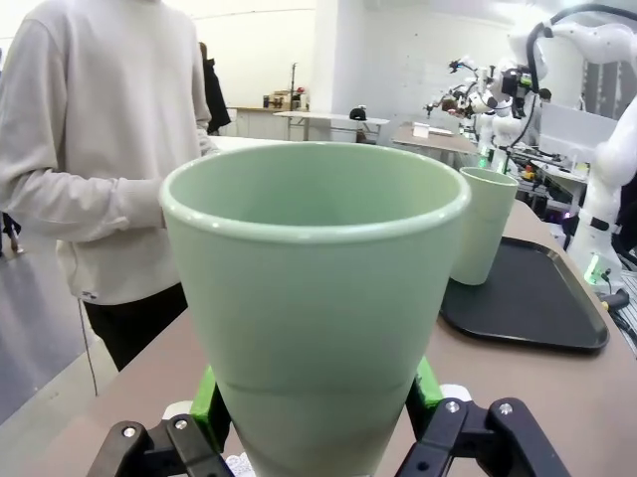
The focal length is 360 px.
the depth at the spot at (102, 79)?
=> approx. 429 mm
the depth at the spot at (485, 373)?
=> approx. 331 mm
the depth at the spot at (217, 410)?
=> approx. 103 mm
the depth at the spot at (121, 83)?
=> approx. 457 mm
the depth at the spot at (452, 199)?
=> approx. 84 mm
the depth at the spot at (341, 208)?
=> approx. 120 mm
